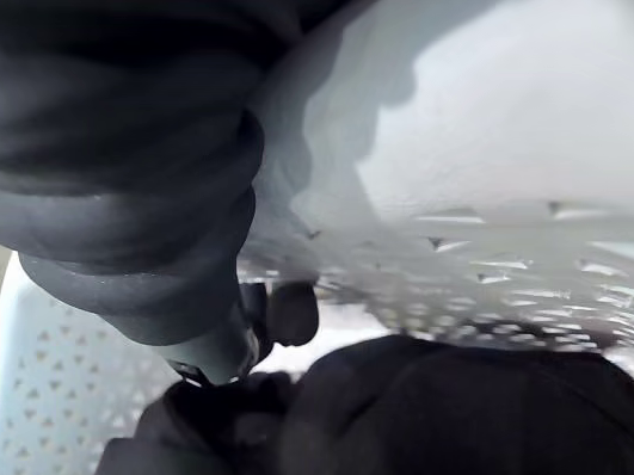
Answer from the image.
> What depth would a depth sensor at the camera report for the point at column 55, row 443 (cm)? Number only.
15.3
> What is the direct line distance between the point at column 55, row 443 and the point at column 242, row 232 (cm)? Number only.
15.2
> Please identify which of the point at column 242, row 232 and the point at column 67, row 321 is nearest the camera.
point at column 242, row 232
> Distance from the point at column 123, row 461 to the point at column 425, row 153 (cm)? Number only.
14.5
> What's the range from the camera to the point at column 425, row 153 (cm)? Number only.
6.4
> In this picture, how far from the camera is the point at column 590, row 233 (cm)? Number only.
7.0
